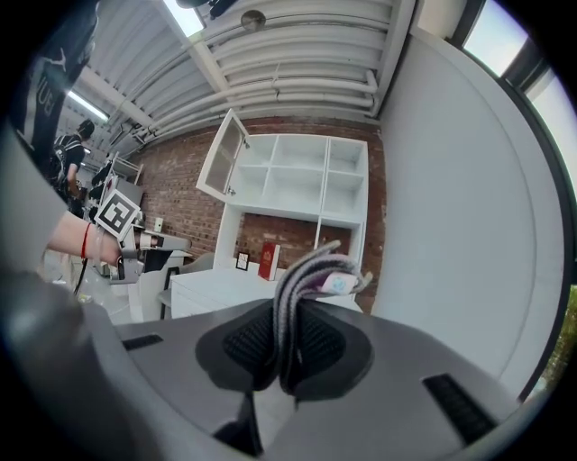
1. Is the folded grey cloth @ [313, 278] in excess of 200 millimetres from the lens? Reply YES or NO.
NO
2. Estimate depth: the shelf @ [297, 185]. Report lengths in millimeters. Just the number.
1170
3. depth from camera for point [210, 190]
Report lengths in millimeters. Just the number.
781
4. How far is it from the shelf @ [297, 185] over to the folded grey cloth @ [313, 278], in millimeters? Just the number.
1159
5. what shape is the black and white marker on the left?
it's square.
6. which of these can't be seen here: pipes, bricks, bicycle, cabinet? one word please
bicycle
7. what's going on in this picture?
a gripper is holding a bunched-up greyish cloth in front of a white cabinet unit with one door open, in a room with a brick wall.
